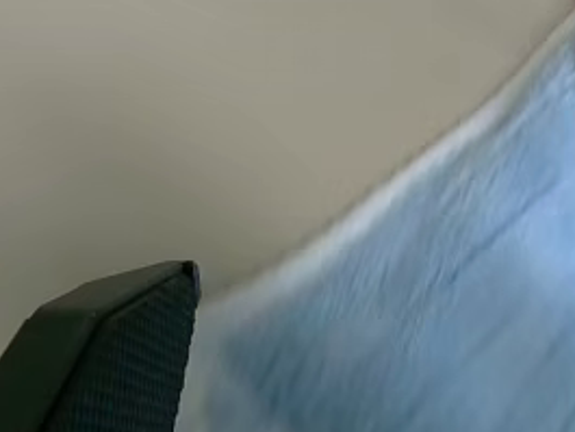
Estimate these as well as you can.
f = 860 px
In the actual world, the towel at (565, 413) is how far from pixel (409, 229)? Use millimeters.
50 mm

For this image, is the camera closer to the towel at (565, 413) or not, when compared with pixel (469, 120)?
Yep

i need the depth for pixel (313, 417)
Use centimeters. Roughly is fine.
16 cm

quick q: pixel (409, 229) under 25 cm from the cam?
Yep

